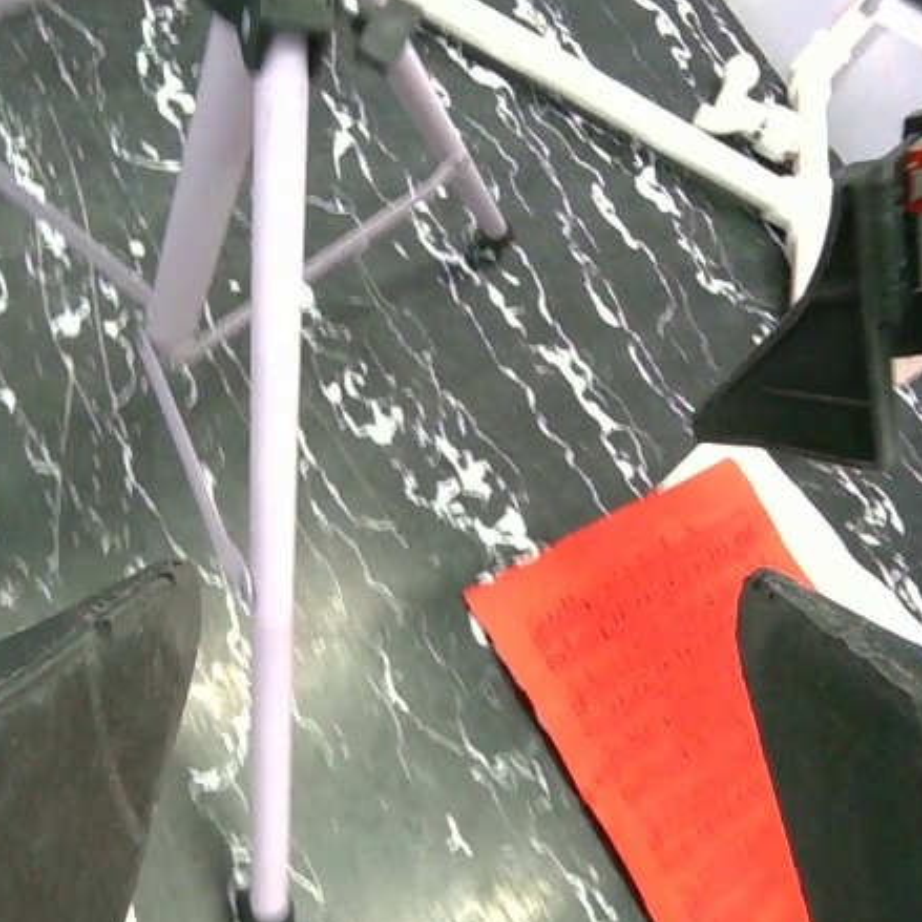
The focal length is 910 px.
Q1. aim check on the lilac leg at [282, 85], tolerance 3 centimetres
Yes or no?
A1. No.

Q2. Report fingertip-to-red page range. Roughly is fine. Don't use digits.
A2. Thirty-three centimetres.

